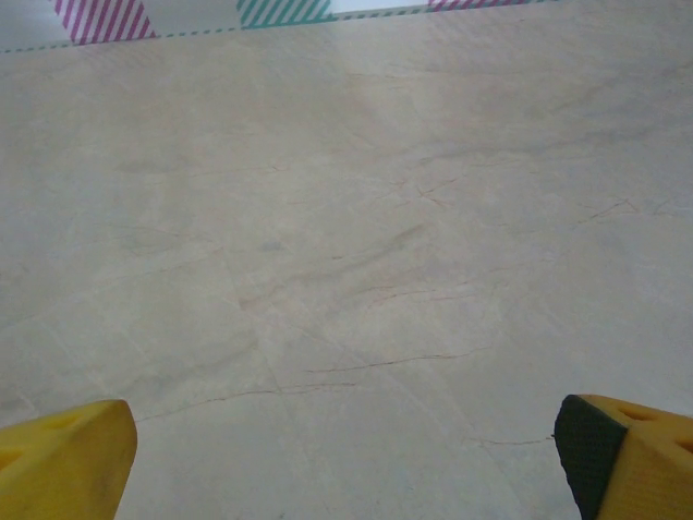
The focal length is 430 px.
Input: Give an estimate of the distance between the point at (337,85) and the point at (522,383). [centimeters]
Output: 23.4 centimeters
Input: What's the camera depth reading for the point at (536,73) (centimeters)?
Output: 28.8 centimeters
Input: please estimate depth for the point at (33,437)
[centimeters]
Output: 7.3 centimeters
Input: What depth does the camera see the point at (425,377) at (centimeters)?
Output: 16.5 centimeters
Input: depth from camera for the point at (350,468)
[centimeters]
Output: 14.8 centimeters
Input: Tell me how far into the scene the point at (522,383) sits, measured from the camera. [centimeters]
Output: 16.0 centimeters
